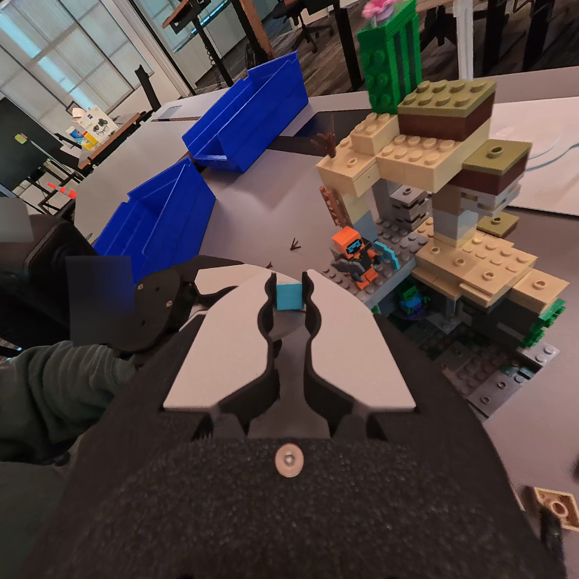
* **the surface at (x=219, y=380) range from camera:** 7 centimetres.
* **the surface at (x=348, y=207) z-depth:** 15 centimetres.
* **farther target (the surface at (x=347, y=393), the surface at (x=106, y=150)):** The surface at (x=106, y=150).
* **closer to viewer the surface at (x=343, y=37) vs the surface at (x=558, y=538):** The surface at (x=558, y=538).
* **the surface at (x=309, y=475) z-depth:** 5 centimetres.
